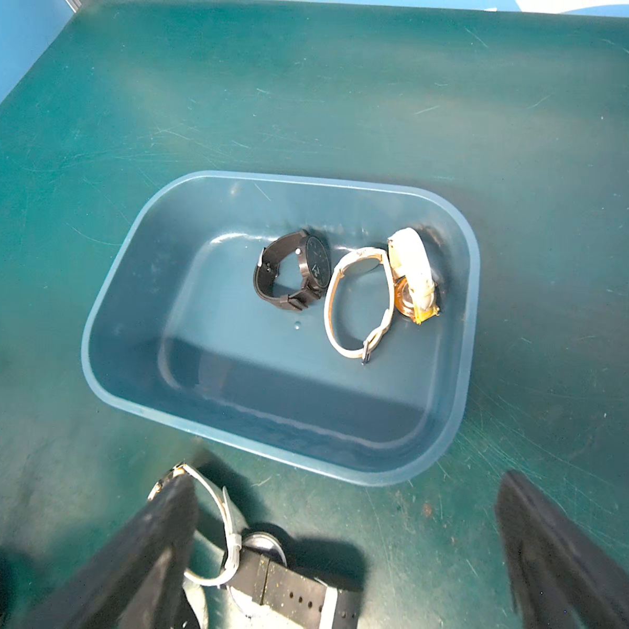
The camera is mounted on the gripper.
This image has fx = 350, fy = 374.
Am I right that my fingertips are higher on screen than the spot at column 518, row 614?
Yes.
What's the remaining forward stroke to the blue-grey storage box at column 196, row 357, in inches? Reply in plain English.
Measured along the approach axis, the fingertips are short of the blue-grey storage box at column 196, row 357 by 6.8 inches.
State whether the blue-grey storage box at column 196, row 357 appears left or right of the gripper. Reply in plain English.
Relative to the end effector, the blue-grey storage box at column 196, row 357 falls on the left.
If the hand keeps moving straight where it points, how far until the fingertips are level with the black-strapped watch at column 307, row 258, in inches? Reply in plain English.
The along-axis distance from the fingertips to the black-strapped watch at column 307, row 258 works out to 7.0 inches.
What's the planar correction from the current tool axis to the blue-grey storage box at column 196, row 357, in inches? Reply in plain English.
Aligning the claw with the blue-grey storage box at column 196, row 357 in the end effector's frame takes 4.5 inches to the left and 2.9 inches down.
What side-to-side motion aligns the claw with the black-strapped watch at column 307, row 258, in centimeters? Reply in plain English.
Lining my fingers up with the black-strapped watch at column 307, row 258 takes a sideways move of 2.2 centimeters to the left.
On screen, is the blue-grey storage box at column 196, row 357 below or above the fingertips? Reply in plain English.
In the image, the blue-grey storage box at column 196, row 357 is above the fingertips.
